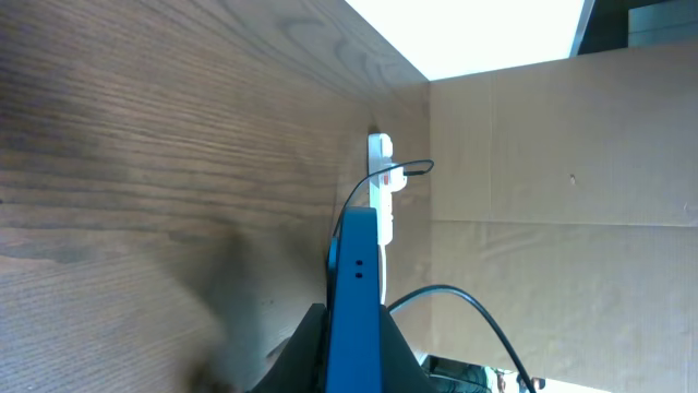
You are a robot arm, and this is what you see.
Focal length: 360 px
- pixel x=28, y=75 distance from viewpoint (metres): 0.21
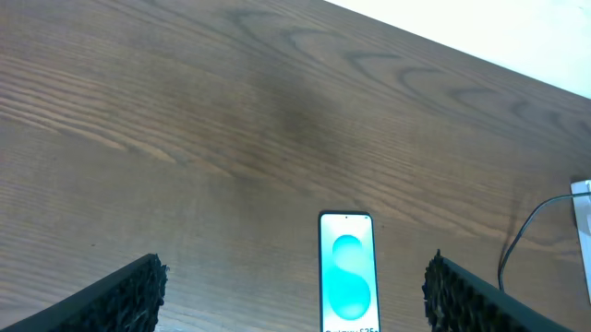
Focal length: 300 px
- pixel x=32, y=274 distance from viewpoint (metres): 0.30
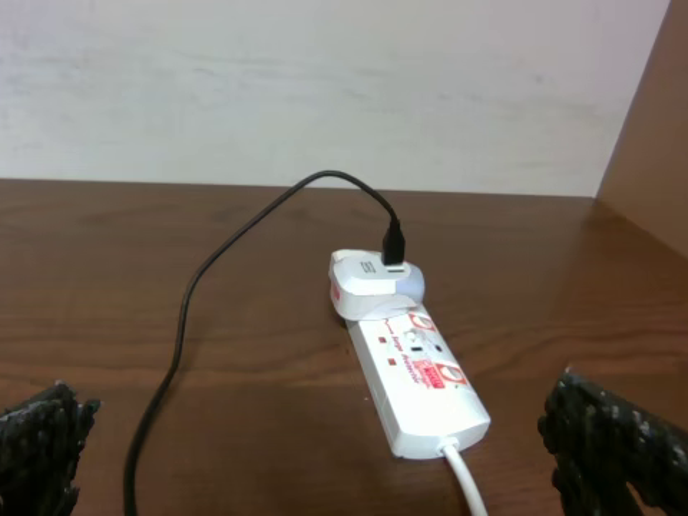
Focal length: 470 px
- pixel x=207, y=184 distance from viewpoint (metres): 0.59
